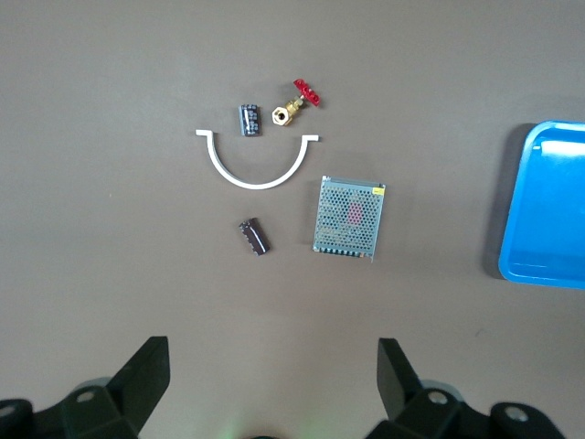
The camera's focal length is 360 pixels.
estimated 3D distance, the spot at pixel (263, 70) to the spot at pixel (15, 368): 74.3 cm.
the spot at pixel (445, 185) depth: 59.3 cm.
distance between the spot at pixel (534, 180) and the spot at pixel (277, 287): 47.1 cm.
